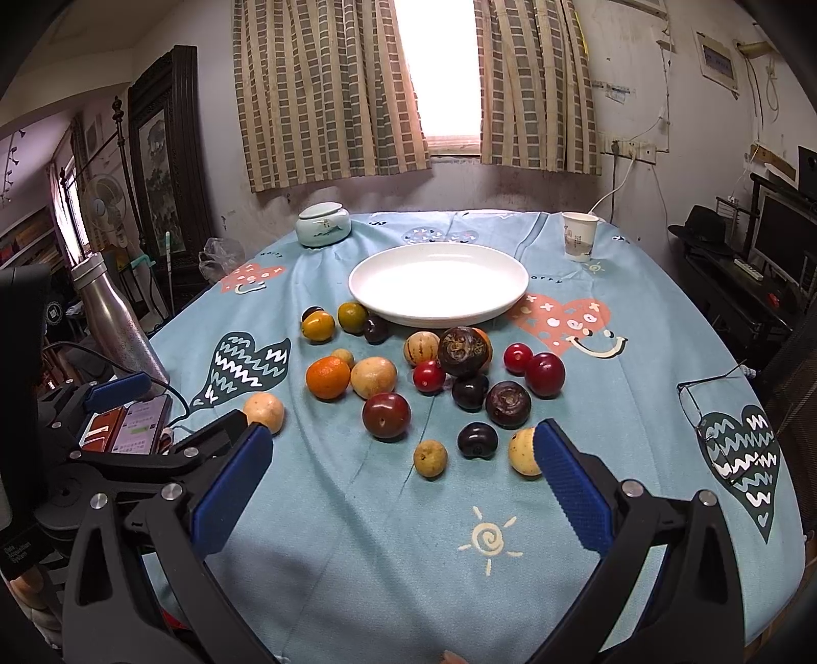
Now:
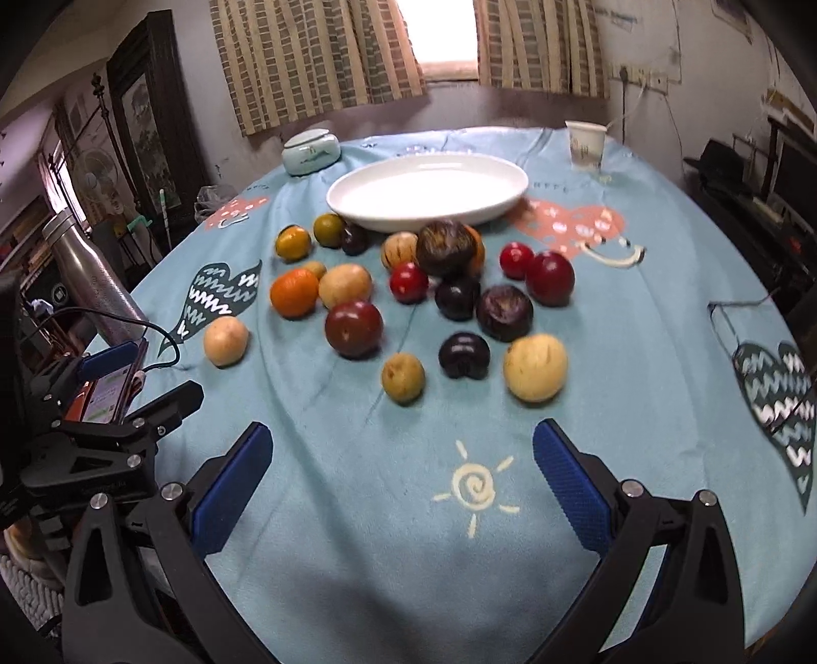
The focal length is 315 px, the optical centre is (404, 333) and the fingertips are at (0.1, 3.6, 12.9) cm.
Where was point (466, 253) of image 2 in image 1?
[481, 357]
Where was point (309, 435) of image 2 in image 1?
[357, 503]
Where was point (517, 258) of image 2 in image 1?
[518, 357]
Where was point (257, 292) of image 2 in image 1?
[287, 370]
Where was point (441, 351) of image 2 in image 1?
[460, 438]
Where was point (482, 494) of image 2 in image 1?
[494, 544]
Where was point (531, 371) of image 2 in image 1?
[530, 453]
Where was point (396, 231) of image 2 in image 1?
[416, 328]
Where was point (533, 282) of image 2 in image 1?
[531, 378]
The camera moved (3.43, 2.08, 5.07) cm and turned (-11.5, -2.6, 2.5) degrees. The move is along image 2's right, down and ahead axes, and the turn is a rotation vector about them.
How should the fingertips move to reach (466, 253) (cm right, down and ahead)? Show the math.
In image 1: (481, 357)
Lens distortion: too large to triangulate
Depth ≈ 21.1 cm
Right of the camera ≈ 4.3 cm
Down from the camera ≈ -5.6 cm
From the fingertips = (right, down, depth) - fingertips = (4.3, -5.6, 21.1) - (0.1, 3.6, 12.9) = (4.2, -9.2, 8.2) cm
Between the fingers? no
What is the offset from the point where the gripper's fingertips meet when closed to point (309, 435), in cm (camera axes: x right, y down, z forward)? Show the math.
In image 1: (357, 503)
Lens distortion: large, but it has little effect on this depth
With the camera's turn undone = (357, 503) rotated by (11.5, 2.6, -2.5) degrees = (380, 429)
Parallax in x = 380 - 309 = 71 px
Pixels from centre = 380 - 404 = -24 px
Depth = (focal length * move right - pixels from centre * move ahead) / parallax = (315 * 3.43 - (-24) * 5.07) / 71 = (1080.45 - (-121.68)) / 71 = 1202.13 / 71 = 16.9 cm
Right of the camera ≈ -5.5 cm
Down from the camera ≈ 5.9 cm
From the fingertips = (right, down, depth) - fingertips = (-5.5, 5.9, 16.9) - (0.1, 3.6, 12.9) = (-5.6, 2.3, 4.0) cm
Between the fingers? no
